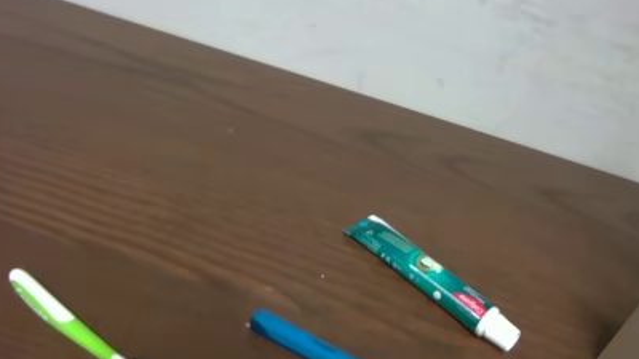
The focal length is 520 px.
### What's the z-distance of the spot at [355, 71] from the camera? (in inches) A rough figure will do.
24in.

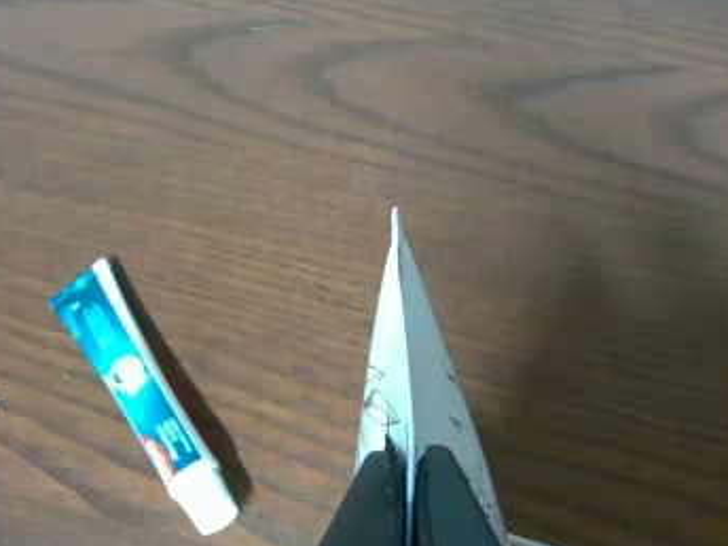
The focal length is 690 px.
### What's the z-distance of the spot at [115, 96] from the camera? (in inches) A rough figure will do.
16in.

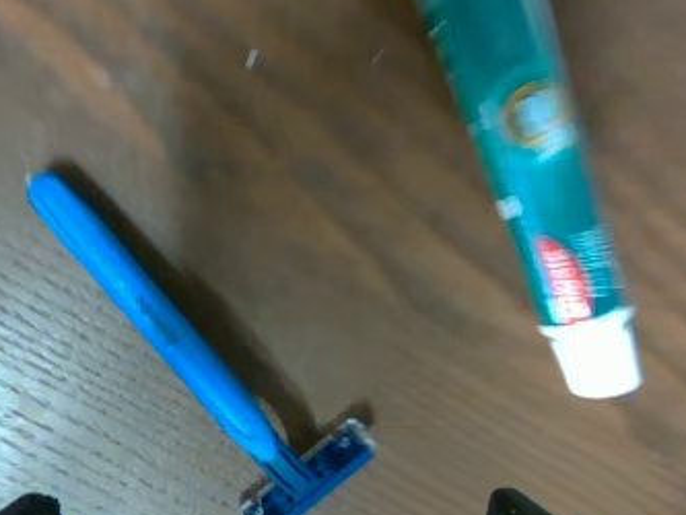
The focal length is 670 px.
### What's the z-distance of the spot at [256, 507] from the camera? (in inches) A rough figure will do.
7in.

